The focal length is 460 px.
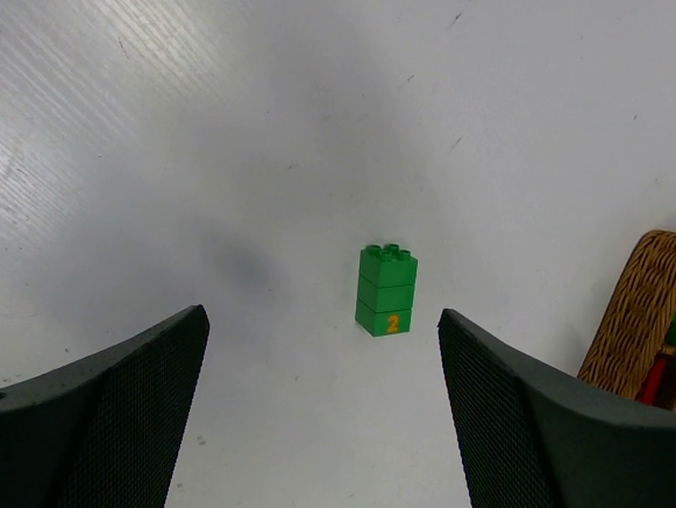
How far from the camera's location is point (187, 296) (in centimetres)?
30.0

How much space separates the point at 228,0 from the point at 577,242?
1.218 ft

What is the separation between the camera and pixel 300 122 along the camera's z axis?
0.974 feet

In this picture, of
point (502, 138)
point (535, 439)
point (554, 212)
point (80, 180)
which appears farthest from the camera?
point (554, 212)

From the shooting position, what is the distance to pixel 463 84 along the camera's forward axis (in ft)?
1.107

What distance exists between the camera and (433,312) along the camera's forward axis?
390 millimetres

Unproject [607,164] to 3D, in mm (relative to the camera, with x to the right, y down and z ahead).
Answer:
(254, -84, 425)

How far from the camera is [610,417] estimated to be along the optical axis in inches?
2.51

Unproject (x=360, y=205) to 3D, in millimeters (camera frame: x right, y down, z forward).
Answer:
(16, -35, 332)

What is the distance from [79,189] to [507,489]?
10.26 inches

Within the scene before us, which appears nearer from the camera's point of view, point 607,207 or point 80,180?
point 80,180

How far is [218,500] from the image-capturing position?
35.7 centimetres

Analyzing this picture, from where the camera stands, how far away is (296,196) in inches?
12.21

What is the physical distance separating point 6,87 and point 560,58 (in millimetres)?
382

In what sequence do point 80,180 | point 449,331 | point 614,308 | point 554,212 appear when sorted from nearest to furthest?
1. point 449,331
2. point 80,180
3. point 554,212
4. point 614,308

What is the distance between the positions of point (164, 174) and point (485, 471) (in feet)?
0.787

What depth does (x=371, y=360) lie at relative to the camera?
37.8cm

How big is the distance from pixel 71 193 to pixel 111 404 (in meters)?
0.208

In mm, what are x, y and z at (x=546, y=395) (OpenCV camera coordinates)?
(36, 25, 78)

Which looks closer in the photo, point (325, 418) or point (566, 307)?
point (325, 418)

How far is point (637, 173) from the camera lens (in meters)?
0.446

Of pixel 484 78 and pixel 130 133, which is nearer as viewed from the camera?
pixel 130 133

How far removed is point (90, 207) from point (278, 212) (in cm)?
11.3
